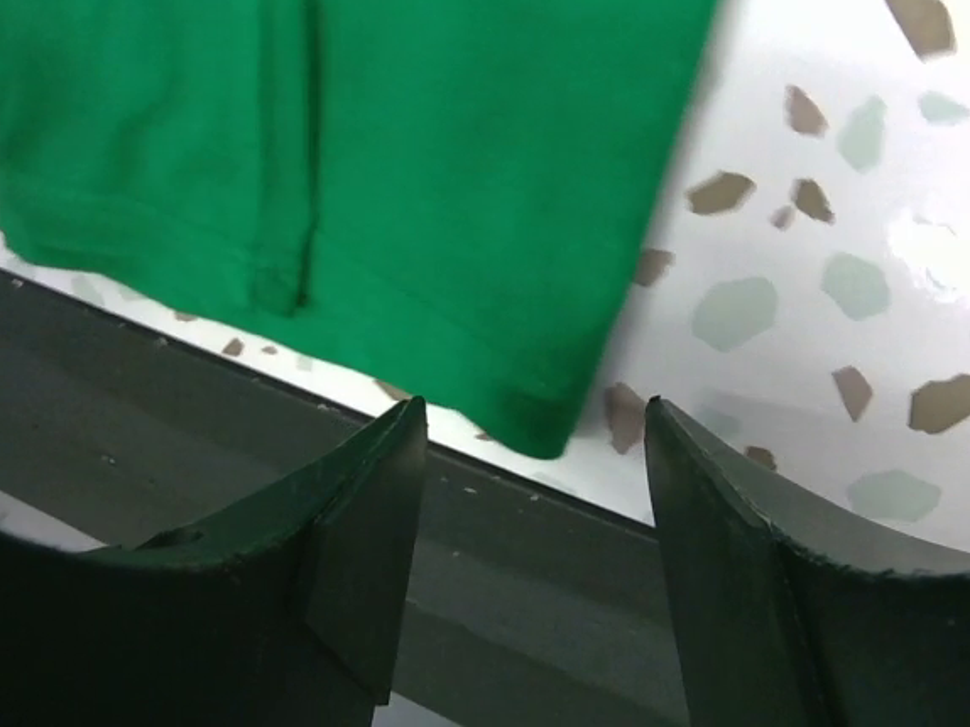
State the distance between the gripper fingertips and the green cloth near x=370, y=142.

Estimated at 8 cm.

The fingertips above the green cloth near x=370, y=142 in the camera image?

No.

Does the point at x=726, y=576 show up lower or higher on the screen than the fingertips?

In the camera image, the point at x=726, y=576 appears lower than the fingertips.

